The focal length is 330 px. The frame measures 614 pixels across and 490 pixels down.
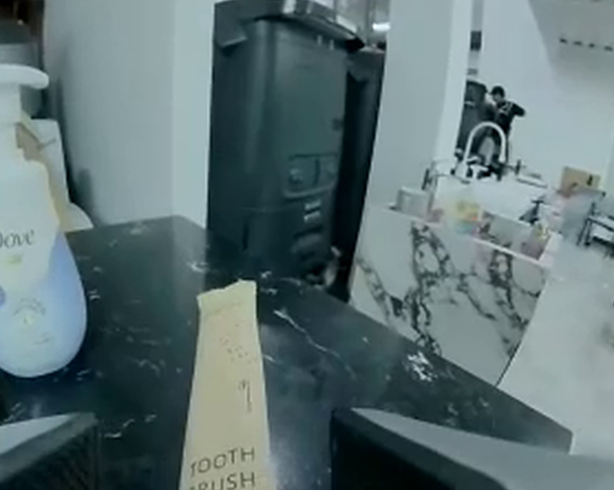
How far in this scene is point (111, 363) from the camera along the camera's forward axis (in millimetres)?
183

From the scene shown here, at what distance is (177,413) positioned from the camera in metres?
0.163

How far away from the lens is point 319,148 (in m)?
1.108

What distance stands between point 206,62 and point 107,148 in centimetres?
55.7

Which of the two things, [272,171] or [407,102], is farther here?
[407,102]

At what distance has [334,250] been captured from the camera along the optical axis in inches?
60.68

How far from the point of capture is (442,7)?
1020 mm

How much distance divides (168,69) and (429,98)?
2.962ft

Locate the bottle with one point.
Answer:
(18, 263)

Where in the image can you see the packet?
(228, 451)

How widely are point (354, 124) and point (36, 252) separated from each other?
1.470 m

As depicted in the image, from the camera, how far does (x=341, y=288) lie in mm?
1507

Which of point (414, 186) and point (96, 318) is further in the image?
point (414, 186)

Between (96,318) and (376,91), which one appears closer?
(96,318)

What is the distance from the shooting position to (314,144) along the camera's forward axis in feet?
3.556

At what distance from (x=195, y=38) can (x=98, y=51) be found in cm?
58.7

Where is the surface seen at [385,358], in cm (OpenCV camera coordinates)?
(5.9, 8.2, 24.0)

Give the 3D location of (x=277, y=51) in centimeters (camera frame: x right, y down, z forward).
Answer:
(-6.4, -54.1, 86.2)

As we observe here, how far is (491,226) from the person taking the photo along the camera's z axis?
1084 millimetres
